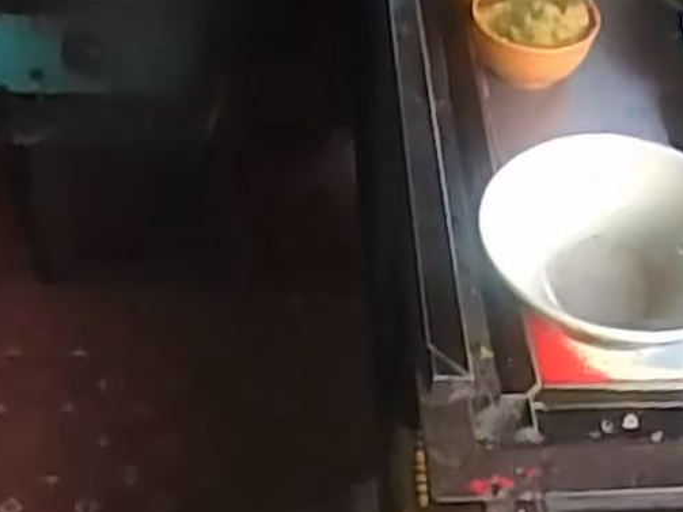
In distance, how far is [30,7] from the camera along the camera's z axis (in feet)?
4.552

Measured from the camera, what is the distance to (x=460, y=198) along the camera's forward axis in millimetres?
695

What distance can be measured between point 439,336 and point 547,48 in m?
0.253

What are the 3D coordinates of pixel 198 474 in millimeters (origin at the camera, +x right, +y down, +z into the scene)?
(-192, 297, 1494)

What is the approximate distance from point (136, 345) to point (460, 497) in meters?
1.173

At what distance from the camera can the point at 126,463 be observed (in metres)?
1.514

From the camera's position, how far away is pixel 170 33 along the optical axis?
4.581 feet

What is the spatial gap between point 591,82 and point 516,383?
0.954 ft

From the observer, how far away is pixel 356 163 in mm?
1789

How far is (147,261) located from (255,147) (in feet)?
0.857

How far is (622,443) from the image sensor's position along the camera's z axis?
0.566 m

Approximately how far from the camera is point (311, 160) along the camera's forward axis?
1.803 m

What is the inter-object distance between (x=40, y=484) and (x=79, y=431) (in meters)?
0.096

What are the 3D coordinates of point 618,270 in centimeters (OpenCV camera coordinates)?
(16.2, 0.9, 62.3)

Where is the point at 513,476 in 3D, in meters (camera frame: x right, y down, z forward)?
(0.089, 0.112, 0.551)

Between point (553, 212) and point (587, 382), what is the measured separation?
4.02 inches

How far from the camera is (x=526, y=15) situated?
2.415 feet

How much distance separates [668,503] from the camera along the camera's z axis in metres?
0.664
